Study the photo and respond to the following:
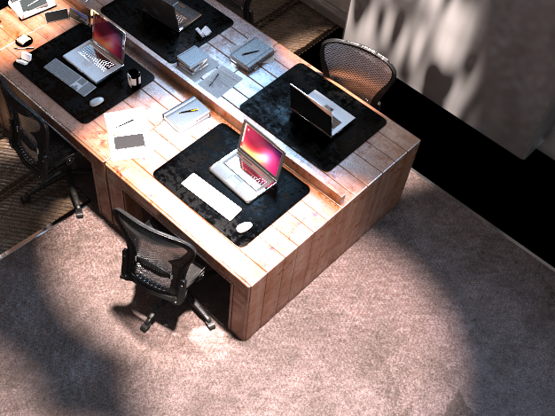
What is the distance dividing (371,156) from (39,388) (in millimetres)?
2719

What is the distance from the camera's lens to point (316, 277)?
5721 mm

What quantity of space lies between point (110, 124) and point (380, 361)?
2.48 m

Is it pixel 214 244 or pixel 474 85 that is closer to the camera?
pixel 214 244

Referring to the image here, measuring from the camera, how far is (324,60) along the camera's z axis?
19.2 ft

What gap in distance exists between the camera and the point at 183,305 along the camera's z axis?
549 cm

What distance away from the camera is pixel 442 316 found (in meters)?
5.62

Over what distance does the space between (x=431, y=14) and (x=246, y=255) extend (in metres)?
2.60

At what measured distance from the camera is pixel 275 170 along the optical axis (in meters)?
5.22

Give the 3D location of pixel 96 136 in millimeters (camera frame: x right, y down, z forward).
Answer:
(-1254, -497, 5396)

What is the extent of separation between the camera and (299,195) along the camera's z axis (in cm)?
522

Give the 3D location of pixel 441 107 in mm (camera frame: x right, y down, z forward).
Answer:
(1408, -858, 6887)

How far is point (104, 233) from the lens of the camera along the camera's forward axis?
5796 millimetres

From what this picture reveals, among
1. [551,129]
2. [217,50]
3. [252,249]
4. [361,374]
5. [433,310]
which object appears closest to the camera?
[252,249]

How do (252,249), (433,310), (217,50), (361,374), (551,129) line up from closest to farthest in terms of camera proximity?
(252,249), (361,374), (433,310), (217,50), (551,129)

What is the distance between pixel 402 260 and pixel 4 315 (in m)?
2.89

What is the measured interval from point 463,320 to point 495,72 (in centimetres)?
191

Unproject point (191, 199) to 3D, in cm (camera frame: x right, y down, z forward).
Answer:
(-57, -6, 513)

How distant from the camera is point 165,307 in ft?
17.9

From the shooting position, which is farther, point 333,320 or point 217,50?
point 217,50

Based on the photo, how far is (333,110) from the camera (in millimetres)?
5651

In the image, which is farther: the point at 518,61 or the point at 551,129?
the point at 551,129

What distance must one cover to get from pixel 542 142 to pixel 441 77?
0.97 meters
